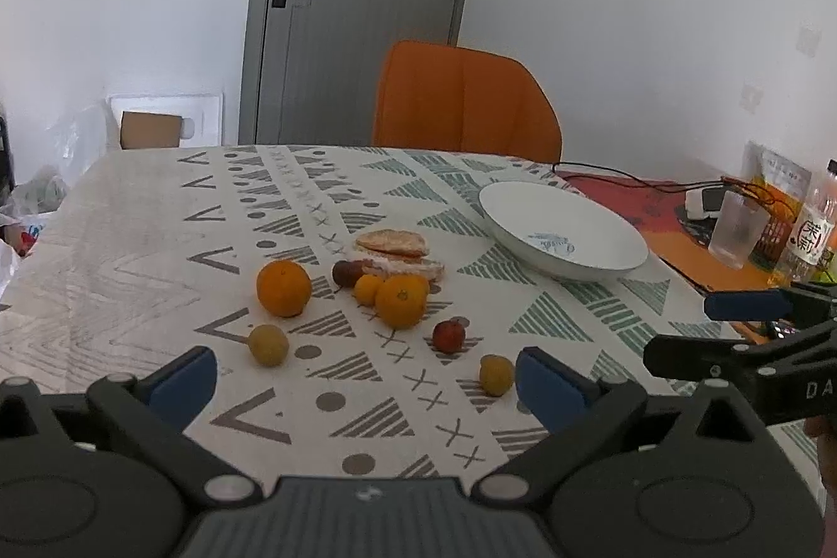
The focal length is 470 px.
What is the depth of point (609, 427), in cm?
7.3
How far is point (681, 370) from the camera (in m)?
0.160
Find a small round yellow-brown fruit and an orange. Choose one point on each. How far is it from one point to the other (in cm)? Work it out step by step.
Small round yellow-brown fruit: at (269, 343), depth: about 29.3 cm
Orange: at (283, 281), depth: about 33.2 cm
Offset in the image plane: about 3.7 cm
Depth offset = 33.2 - 29.3 = 3.9 cm
Distance = sqrt(offset in the image plane^2 + depth offset^2) = sqrt(3.7^2 + 3.9^2) = 5.4 cm
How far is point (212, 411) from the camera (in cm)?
25.2
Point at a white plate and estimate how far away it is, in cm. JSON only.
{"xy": [559, 232], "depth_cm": 53.3}
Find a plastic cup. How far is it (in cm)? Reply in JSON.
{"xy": [741, 221], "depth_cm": 54.1}
